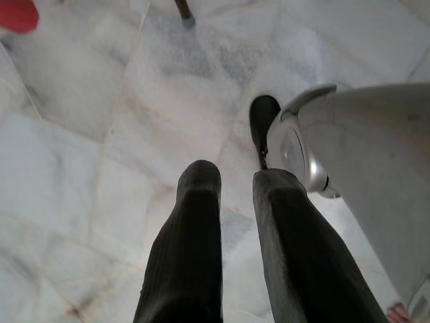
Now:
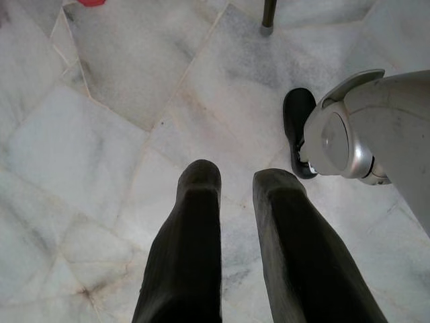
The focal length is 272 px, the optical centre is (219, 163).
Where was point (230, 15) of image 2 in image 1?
[153, 15]
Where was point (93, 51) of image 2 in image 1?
[35, 75]
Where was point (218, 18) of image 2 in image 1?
[143, 21]
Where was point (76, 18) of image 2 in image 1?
[14, 47]
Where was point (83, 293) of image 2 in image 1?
[73, 312]
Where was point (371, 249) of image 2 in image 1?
[338, 218]
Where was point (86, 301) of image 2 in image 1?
[77, 320]
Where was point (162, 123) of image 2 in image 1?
[112, 131]
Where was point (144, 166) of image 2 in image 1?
[104, 176]
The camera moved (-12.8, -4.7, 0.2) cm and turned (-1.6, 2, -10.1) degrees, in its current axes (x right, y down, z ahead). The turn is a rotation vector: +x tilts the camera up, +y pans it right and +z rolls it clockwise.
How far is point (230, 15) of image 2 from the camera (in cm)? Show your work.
Match in image 1: (153, 15)
Lens distortion: small
Corrected for the turn = (153, 15) rotated by (1.6, -2, 10.1) degrees = (170, -7)
Disparity in x = 170 - 230 = -60 px
Pixels from centre = 170 - 219 = -49 px
Depth = (focal length × move right - pixels from centre × move ahead) / disparity = (272 × (-12.8) - (-49) × 0.2) / (-60) = (-3481.6 - (-9.8)) / (-60) = -3471.8 / (-60) = 57.9 cm
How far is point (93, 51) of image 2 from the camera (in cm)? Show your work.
Match in image 1: (35, 75)
Lens distortion: small
Corrected for the turn = (35, 75) rotated by (1.6, -2, 10.1) degrees = (38, 31)
Disparity in x = 38 - 93 = -55 px
Pixels from centre = 38 - 219 = -181 px
Depth = (focal length × move right - pixels from centre × move ahead) / disparity = (272 × (-12.8) - (-181) × 0.2) / (-55) = (-3481.6 - (-36.2)) / (-55) = -3445.4 / (-55) = 62.6 cm
